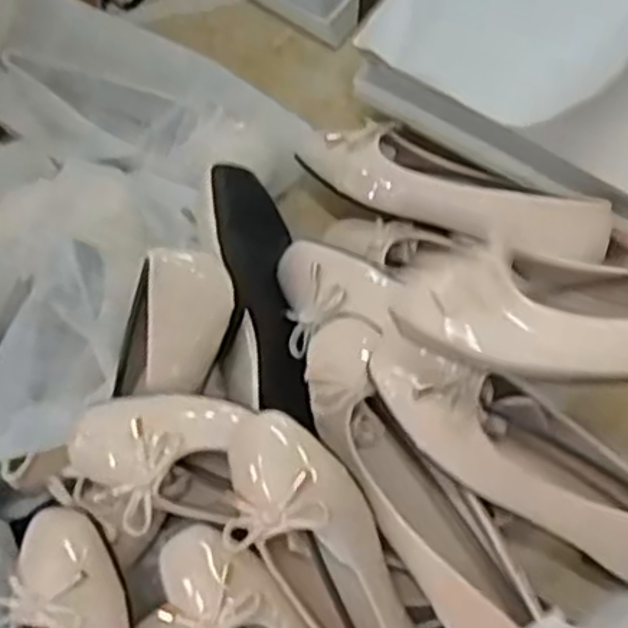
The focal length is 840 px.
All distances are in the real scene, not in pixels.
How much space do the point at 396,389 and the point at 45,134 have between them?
40.7 centimetres

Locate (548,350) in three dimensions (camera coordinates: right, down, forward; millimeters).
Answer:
(119, 18, 412)

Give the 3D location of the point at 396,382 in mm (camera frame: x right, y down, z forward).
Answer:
(53, 42, 525)

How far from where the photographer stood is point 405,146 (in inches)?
26.83

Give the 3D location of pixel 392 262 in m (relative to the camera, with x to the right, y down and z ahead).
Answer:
(0.064, -0.041, 0.667)

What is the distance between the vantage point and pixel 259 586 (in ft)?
1.828

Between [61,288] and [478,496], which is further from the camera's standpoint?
[61,288]

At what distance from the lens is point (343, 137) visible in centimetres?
65.7

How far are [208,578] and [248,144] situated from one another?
34.6cm

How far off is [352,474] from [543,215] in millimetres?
232

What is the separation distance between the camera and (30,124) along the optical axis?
754 mm

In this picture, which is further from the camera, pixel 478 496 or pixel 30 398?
pixel 30 398

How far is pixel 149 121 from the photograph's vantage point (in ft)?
2.433

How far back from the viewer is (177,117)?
0.726 m

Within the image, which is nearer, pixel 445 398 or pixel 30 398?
pixel 445 398

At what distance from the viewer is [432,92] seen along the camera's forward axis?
0.648 meters

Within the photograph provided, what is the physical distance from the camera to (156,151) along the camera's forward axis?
0.731m

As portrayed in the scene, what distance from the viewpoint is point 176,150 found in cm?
72.8

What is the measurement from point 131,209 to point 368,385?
28.6cm

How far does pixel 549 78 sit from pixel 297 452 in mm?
436

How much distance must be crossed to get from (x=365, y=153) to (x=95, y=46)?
0.266 meters
